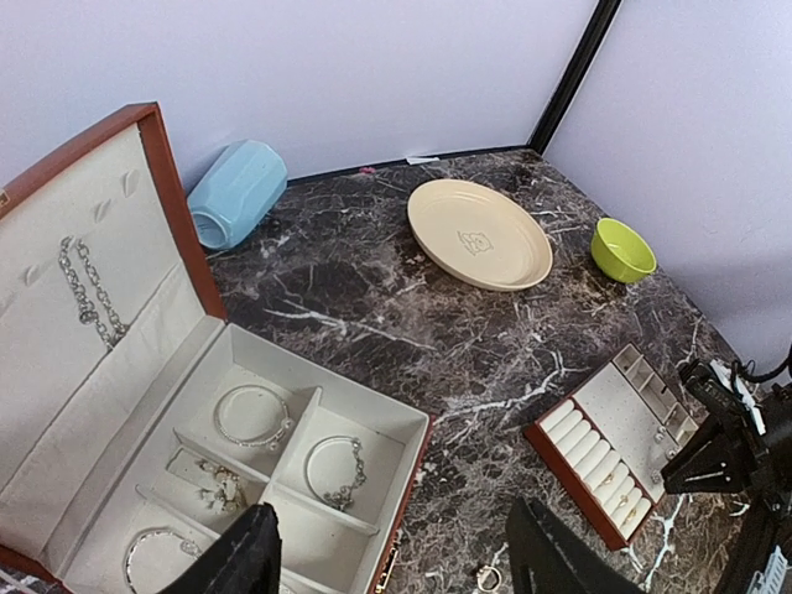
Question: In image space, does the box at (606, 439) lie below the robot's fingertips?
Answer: No.

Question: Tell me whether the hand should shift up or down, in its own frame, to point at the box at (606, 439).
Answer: Down.

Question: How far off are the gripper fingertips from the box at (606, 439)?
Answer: Roughly 36.0 centimeters.

